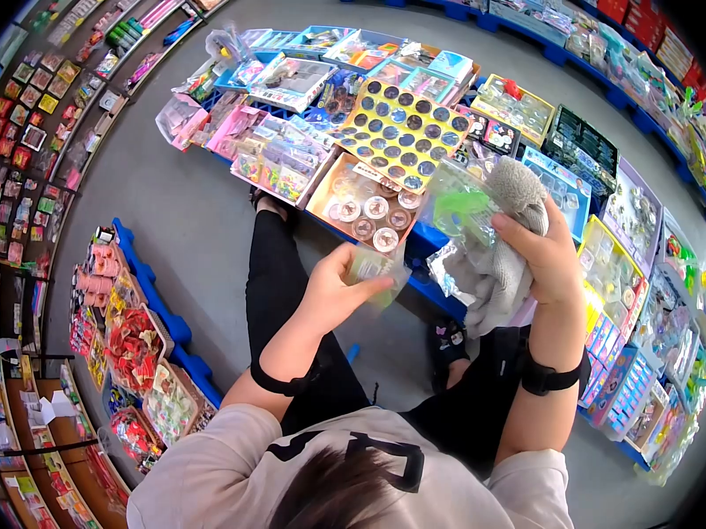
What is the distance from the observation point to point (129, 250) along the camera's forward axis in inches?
39.74

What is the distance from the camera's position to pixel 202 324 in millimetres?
972

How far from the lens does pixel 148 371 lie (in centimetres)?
66.7

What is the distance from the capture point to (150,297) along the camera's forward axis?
3.001 feet

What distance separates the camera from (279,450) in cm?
20.3

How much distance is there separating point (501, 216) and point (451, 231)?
0.185 ft

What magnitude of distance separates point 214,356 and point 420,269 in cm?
83.2

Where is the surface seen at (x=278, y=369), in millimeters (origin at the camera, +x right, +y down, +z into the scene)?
(-90, 128, 305)

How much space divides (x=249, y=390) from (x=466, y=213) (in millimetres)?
343

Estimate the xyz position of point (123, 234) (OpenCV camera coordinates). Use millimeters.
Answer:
(-1222, -175, 1056)

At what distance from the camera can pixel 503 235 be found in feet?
0.707

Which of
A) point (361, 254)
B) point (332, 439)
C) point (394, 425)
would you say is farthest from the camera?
point (394, 425)

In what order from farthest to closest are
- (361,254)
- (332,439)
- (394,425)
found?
(394,425) > (361,254) > (332,439)

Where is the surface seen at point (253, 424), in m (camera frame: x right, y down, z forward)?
(-0.109, 0.176, 0.247)

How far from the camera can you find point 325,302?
298mm

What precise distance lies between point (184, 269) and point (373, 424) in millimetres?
1068

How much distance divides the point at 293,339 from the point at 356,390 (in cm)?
28.3

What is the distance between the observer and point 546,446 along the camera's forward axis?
19.4 centimetres

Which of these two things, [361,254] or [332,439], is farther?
[361,254]

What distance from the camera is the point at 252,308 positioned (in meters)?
0.595

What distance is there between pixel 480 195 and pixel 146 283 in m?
1.278
